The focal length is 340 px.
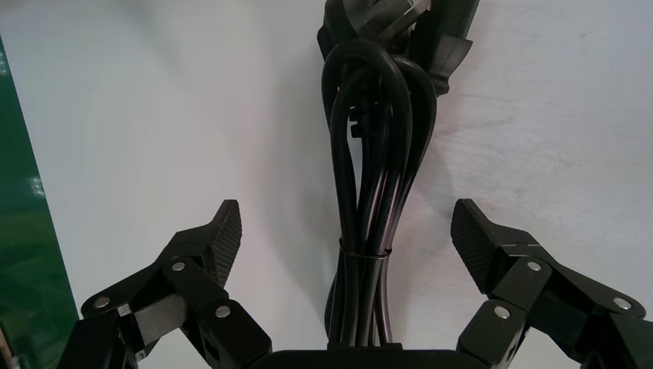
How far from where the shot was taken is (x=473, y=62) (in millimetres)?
162

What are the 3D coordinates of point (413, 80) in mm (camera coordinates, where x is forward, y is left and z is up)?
(136, -35, 44)

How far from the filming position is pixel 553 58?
15.1 centimetres

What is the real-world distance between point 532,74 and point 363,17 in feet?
0.278

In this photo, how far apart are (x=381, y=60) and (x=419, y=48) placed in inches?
1.00

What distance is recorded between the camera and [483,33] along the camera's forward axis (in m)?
0.157

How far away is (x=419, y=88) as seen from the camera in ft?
0.450

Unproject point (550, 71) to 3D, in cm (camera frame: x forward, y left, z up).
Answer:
(15.2, -10.2, 5.4)

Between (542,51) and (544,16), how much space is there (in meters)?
0.015

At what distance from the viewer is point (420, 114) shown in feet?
0.466

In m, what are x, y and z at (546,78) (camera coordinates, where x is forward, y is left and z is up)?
(0.154, -0.101, 0.051)

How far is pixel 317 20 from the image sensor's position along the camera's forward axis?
179mm

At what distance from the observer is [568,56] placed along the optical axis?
149mm

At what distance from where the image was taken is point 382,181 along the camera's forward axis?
0.481ft

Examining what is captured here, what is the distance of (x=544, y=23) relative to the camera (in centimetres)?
14.8
